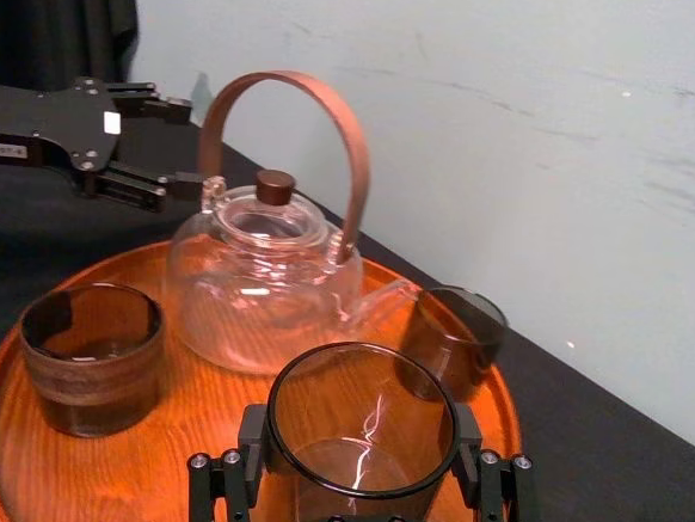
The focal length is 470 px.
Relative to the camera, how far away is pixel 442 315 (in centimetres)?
35.3

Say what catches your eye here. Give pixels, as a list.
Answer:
- dark smoked glass (362, 404)

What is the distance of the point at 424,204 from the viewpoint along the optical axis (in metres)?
0.497

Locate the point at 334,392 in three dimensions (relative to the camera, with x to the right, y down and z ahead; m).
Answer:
(-0.005, 0.054, 0.192)

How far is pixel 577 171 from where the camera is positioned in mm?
381

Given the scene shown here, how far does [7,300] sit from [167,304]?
0.418 feet

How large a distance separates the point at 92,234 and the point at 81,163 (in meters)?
0.181

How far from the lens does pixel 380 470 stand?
0.620 ft

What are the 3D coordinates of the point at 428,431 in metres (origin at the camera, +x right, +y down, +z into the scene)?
(0.031, 0.066, 0.179)

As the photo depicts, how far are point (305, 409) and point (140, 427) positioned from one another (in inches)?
5.19

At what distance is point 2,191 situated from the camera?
0.471 metres

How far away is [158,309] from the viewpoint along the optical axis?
0.266m

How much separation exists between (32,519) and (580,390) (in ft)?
1.236

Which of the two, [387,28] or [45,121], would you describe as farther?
[387,28]

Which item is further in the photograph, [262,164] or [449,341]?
[262,164]

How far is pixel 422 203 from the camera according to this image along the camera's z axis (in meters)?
0.500

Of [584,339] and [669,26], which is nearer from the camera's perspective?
[669,26]

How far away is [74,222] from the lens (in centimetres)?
44.6
